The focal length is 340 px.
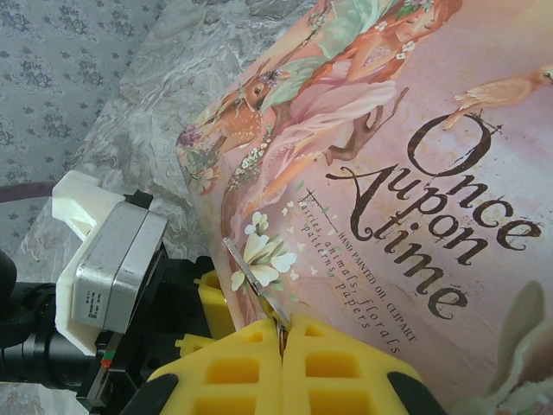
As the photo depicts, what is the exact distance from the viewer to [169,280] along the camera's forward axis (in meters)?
0.190

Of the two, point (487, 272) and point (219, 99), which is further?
point (219, 99)

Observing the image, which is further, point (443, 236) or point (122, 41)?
point (122, 41)

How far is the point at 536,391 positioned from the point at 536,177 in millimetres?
59

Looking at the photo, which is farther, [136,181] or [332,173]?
[136,181]

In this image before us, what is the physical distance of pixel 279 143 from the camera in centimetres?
16.9

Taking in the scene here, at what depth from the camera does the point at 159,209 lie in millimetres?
361

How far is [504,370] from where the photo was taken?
8.7cm

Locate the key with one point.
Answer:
(251, 279)

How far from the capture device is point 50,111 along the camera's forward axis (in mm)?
589

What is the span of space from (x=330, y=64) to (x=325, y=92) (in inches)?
0.70

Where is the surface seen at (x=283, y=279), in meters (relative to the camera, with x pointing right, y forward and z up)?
(0.002, 0.136, -0.029)

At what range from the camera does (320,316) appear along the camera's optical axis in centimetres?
12.1

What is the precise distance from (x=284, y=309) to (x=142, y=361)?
0.083 m

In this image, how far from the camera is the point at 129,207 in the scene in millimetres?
145

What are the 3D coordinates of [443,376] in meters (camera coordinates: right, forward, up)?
(0.046, 0.093, -0.047)

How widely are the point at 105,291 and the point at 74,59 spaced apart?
63.4 centimetres

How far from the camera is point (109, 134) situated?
1.719ft
